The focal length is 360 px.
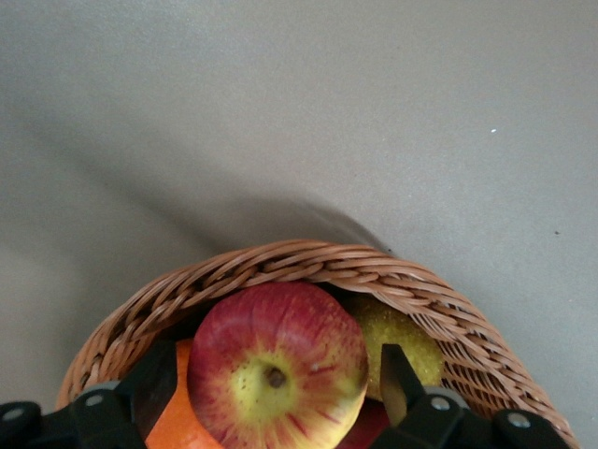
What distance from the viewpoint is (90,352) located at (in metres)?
0.158

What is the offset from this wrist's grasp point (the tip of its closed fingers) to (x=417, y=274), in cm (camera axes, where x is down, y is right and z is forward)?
(-4.1, 6.4, 0.3)

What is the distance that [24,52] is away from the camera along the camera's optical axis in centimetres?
18.2

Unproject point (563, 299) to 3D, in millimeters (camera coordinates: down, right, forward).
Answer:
(49, 180, 247)

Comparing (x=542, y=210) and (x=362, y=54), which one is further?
(x=542, y=210)

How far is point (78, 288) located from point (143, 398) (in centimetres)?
13.1

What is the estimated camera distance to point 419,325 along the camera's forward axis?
0.600 feet

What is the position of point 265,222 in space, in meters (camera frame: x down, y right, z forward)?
(-0.004, -0.021, 0.216)

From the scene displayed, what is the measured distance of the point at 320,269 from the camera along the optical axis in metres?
0.156

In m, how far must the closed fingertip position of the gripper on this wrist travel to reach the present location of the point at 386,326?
0.056

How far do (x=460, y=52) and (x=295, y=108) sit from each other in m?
0.095

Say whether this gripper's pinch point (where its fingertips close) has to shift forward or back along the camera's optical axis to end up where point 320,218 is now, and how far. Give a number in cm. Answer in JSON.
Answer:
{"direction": "forward", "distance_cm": 5.4}

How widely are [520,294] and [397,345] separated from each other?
0.482 ft

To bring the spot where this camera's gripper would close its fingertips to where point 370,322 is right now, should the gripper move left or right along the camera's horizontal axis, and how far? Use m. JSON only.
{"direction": "right", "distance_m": 0.045}

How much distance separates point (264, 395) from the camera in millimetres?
134

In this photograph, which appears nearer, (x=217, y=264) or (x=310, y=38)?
(x=217, y=264)

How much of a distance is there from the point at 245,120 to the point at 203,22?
0.052 meters

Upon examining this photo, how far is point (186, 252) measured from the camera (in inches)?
8.56

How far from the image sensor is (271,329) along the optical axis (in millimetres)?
133

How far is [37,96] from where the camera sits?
188mm

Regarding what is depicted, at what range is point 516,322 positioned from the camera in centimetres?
24.9

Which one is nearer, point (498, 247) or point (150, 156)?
point (150, 156)

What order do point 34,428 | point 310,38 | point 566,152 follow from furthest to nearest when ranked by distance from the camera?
1. point 566,152
2. point 310,38
3. point 34,428

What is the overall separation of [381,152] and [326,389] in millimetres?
135

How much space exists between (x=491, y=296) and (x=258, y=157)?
0.587 feet

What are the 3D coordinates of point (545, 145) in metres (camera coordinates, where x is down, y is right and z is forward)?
(-0.050, 0.146, 0.216)

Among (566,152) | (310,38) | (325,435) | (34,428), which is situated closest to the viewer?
(34,428)
